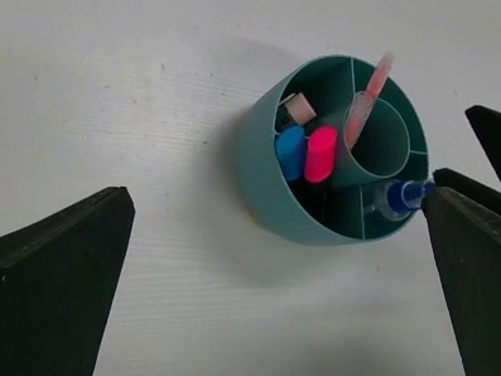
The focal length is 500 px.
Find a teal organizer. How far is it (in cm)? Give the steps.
Pixel: (390, 149)
Edge pixels: (236, 150), (427, 150)
Size in the image = 427 - 236 = 191 px
Physical size: about 15.9 cm
Depth = focal length * physical size / size in the image = 500 * 15.9 / 191 = 41.6 cm
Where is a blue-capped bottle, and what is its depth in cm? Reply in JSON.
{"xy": [396, 198], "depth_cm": 36.7}
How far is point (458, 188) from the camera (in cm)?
29.3
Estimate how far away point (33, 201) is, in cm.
34.5
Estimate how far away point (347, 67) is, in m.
0.40
